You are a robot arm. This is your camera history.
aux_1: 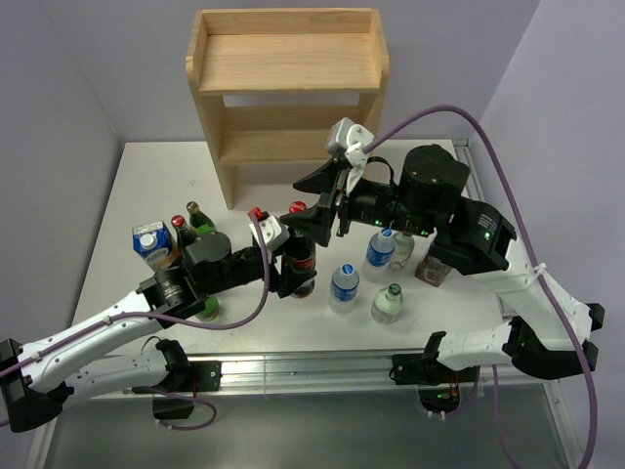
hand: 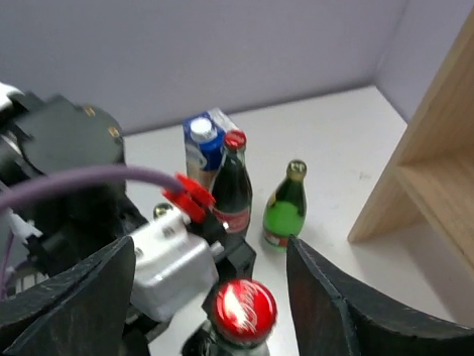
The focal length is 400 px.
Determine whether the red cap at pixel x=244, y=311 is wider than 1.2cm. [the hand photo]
yes

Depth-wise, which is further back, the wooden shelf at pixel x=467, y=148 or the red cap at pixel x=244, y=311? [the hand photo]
the wooden shelf

